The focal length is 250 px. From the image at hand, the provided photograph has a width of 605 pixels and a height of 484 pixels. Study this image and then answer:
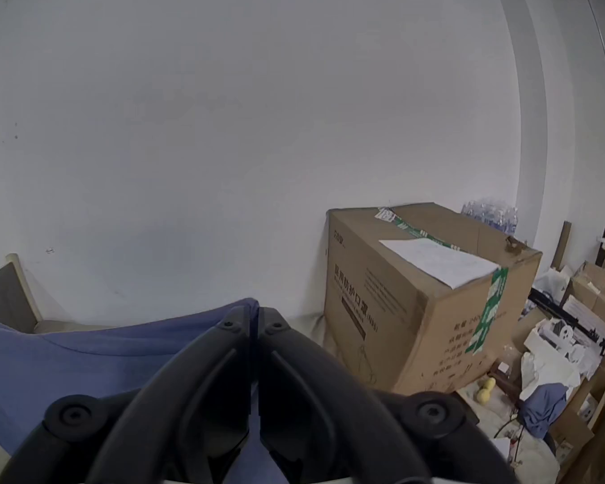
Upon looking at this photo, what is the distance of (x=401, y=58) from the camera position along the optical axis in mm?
803

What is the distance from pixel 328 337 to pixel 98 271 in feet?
3.36

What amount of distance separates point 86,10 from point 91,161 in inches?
25.82

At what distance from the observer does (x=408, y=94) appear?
868mm

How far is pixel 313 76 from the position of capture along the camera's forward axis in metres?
0.77

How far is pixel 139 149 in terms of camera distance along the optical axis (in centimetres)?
72.7

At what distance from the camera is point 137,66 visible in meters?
0.61

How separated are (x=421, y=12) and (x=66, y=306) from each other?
218.9 cm

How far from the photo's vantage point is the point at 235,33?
2.132 feet

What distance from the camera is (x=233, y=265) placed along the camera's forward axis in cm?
97.5

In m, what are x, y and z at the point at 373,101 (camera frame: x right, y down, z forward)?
(0.290, -0.515, 0.851)

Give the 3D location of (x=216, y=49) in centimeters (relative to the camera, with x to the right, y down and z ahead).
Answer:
(-26.7, -65.2, 65.9)

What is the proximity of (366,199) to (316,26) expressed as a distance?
690 millimetres

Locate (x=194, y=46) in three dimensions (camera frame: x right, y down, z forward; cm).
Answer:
(-34.3, -66.6, 63.5)

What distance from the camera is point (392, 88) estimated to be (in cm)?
84.6

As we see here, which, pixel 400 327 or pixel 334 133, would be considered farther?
pixel 334 133

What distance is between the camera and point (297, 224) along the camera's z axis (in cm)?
97.1

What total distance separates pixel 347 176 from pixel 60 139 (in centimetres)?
116.1

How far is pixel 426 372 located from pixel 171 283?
95.3cm

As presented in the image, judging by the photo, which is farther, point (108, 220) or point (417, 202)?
point (417, 202)

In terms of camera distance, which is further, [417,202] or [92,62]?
[417,202]
